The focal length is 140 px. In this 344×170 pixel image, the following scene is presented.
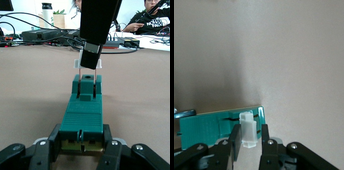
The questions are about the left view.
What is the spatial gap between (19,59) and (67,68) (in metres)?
0.18

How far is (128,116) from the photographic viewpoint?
19.5 centimetres

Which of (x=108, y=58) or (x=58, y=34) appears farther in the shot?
(x=58, y=34)

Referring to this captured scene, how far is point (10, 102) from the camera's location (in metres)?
0.23

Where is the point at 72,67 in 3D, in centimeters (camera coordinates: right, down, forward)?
(-3.4, -4.9, 38.6)

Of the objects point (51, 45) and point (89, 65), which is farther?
point (51, 45)

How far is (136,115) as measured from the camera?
195 millimetres

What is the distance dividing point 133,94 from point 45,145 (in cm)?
18.8

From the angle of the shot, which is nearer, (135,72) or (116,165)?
(116,165)

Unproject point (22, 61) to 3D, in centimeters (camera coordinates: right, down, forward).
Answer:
(-19.6, -7.5, 44.2)

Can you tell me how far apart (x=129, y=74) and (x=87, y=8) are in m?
0.24

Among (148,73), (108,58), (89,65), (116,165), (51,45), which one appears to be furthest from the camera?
(51,45)

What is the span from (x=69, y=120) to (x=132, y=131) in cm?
8.2

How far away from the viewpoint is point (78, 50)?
55.3 cm

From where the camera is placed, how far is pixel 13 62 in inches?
16.81

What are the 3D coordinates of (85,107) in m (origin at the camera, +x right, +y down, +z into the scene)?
(0.000, 0.027, 0.165)

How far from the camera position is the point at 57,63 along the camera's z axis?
0.42 meters

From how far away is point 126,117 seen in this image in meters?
0.19

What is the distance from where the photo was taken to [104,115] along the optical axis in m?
0.20

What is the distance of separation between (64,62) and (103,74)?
0.15 m

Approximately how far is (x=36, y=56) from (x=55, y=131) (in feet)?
1.30

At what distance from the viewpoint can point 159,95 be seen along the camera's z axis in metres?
0.25

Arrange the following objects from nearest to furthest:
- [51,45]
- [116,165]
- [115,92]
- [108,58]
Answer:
[116,165]
[115,92]
[108,58]
[51,45]
